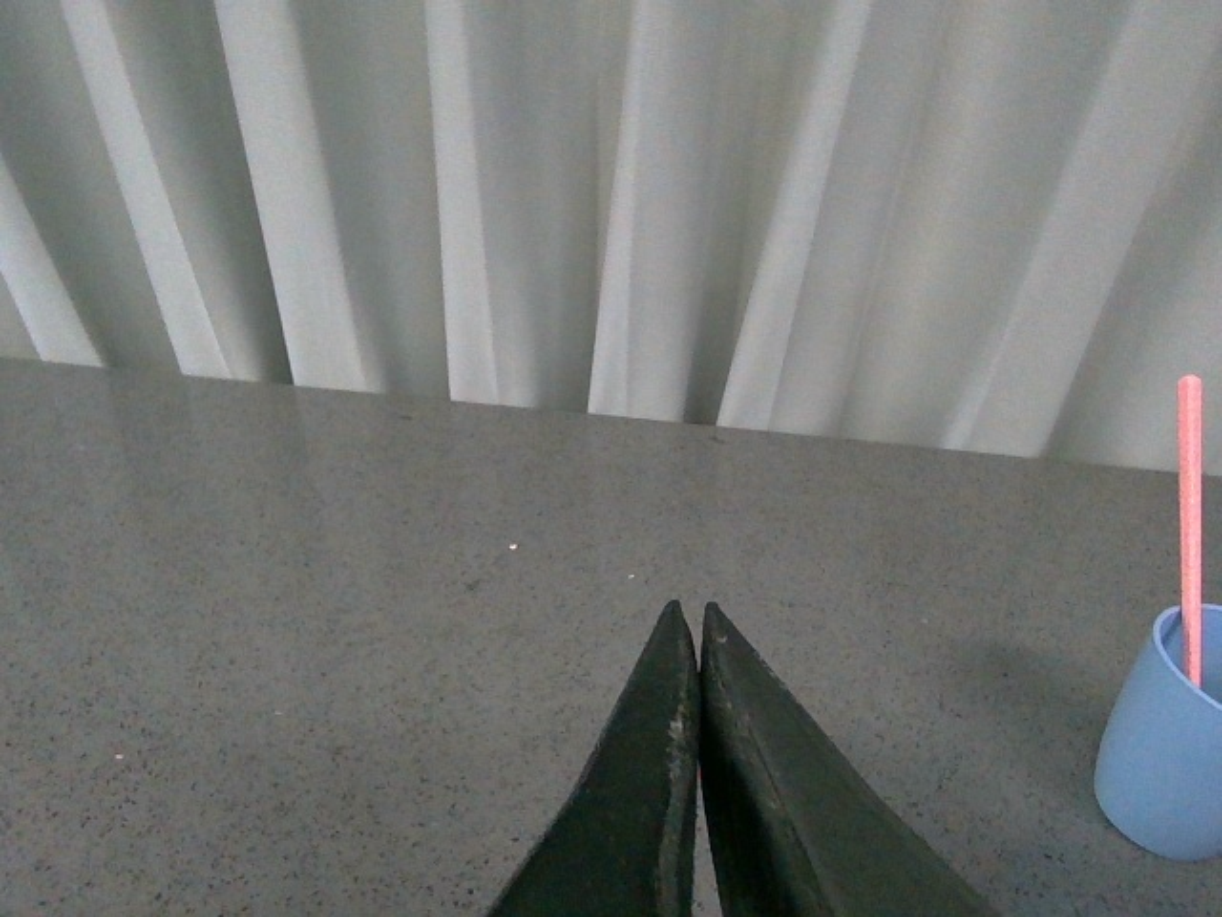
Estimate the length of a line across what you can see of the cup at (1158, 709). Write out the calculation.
Physical size ≈ 11.1 cm
Endpoints: (1158, 618), (1158, 853)
Size in the image = 853 - 618 = 235 px
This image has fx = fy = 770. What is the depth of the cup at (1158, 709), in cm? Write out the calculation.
Distance = focal length · physical size / size in the image = 770 · 11.1 / 235 = 36.4 cm
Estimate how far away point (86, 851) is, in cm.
33.6
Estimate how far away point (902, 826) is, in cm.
6.4
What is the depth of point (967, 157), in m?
0.54
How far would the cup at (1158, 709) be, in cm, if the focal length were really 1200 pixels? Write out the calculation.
Distance = focal length · physical size / size in the image = 1200 · 11.1 / 235 = 56.7 cm
